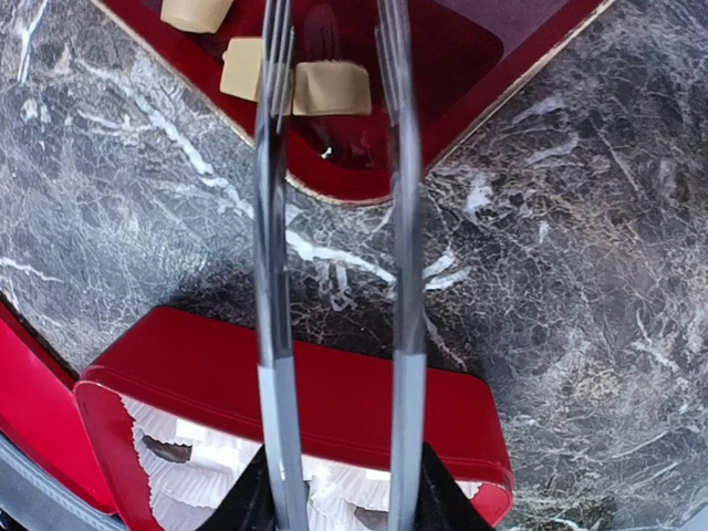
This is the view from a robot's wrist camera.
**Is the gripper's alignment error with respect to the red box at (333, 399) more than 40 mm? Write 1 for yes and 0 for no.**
0

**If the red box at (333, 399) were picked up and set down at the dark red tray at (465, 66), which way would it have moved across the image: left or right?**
Right

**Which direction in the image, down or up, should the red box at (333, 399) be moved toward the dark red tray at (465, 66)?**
Up

